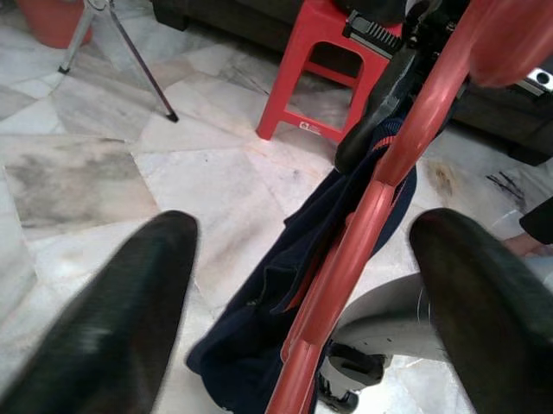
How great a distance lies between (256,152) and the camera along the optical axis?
115.9 centimetres

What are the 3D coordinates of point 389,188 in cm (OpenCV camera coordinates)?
(3.8, -0.7, 12.5)

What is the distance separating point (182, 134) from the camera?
112.4cm

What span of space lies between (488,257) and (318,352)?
8.3 cm

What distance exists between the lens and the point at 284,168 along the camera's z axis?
1148mm

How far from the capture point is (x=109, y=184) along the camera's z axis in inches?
37.82

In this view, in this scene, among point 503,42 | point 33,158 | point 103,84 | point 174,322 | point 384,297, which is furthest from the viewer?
point 103,84

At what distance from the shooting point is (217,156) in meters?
1.11

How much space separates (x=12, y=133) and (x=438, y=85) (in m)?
1.20

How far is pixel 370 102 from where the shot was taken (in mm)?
197

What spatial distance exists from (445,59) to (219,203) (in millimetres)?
929

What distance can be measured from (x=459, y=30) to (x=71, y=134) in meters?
1.14

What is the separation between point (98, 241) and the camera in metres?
0.87

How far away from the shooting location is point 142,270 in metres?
0.07

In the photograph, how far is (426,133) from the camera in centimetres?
11.4

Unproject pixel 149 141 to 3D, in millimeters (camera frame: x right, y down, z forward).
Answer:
(-410, -203, 1075)

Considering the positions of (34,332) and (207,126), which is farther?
(207,126)

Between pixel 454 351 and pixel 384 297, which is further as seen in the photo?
pixel 384 297

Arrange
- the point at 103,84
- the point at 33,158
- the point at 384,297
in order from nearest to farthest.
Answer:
the point at 384,297
the point at 33,158
the point at 103,84

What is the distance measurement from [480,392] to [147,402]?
0.07 m

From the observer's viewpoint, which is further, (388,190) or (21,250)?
(21,250)

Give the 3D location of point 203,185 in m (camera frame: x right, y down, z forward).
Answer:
(-0.231, -0.066, 1.037)

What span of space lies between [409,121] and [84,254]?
0.91 meters
